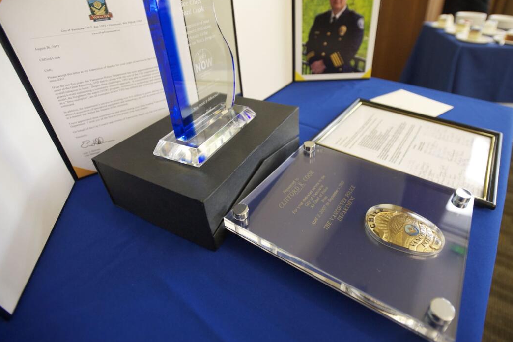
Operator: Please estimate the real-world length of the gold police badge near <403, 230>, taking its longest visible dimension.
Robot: I'd guess 8.7 centimetres.
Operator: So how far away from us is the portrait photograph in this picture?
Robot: Depth: 75.9 centimetres.
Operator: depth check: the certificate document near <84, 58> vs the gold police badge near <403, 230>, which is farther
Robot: The certificate document, by depth.
